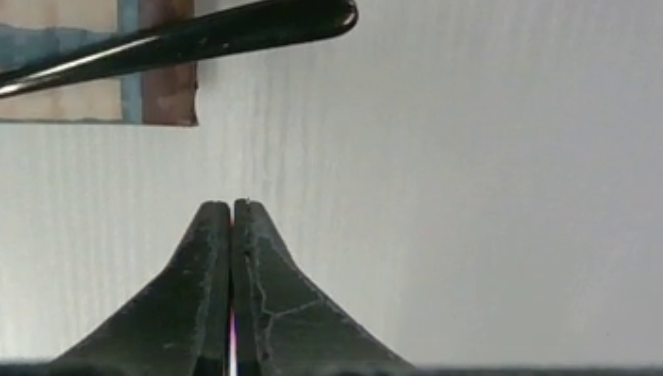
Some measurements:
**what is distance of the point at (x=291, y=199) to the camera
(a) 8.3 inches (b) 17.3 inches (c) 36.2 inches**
(a) 8.3 inches

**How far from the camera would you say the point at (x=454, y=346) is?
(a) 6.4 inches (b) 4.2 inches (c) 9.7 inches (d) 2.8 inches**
(c) 9.7 inches

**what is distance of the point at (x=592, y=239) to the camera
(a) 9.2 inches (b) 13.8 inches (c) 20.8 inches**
(a) 9.2 inches

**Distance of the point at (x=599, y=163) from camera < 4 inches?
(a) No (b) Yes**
(a) No

